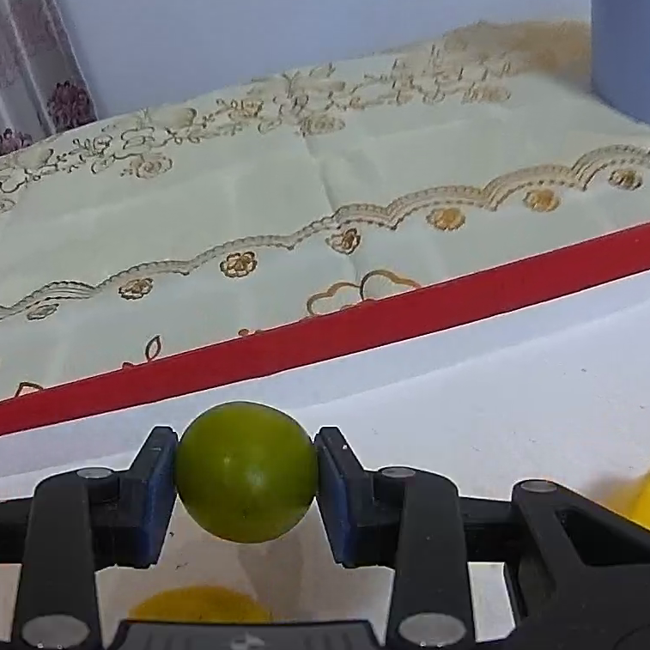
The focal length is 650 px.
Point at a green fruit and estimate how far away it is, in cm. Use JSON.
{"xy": [243, 459], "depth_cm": 12.7}
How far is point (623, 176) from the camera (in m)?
0.300
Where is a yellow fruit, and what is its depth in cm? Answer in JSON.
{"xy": [196, 603], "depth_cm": 15.1}
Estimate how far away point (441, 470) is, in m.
0.193
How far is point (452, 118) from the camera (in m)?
0.390
